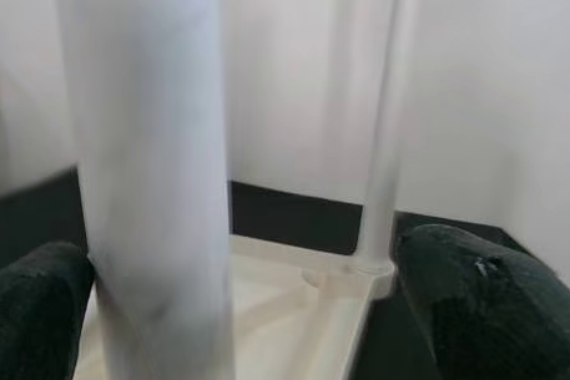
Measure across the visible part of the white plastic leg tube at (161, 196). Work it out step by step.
True size ≈ 2.6 cm
Opposite edges: (84, 200), (226, 194)
Apparent size = √((226 − 84)² + (200 − 194)²) = 142 px
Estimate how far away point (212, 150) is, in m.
0.090
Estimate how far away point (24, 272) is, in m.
0.080
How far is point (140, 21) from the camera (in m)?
0.077
